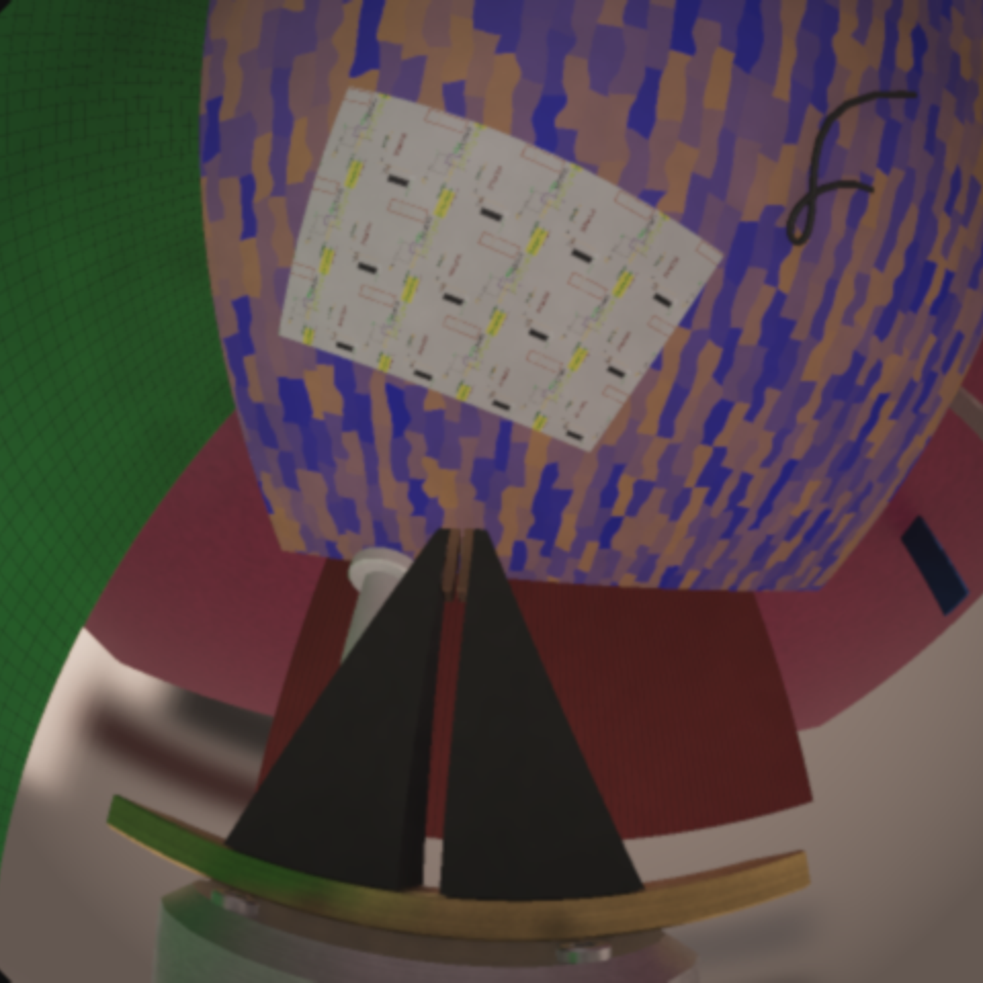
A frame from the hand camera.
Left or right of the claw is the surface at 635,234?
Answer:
Right
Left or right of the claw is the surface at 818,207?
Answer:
Right
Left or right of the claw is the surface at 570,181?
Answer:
Right
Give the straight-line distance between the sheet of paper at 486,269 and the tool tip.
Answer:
Approx. 0.263 m
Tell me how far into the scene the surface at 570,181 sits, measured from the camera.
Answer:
Approx. 0.246 m
